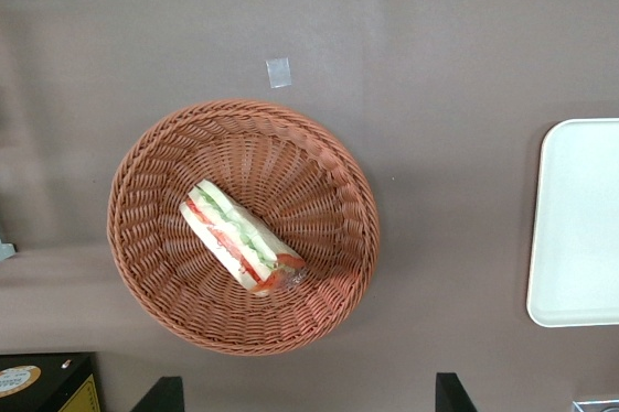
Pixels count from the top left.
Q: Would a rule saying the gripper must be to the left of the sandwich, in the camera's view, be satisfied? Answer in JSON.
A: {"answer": "no"}
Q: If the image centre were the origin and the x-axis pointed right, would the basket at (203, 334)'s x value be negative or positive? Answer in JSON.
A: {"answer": "negative"}
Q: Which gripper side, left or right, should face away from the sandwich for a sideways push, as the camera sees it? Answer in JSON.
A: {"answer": "right"}
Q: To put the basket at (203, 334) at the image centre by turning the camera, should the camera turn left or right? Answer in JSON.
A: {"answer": "left"}
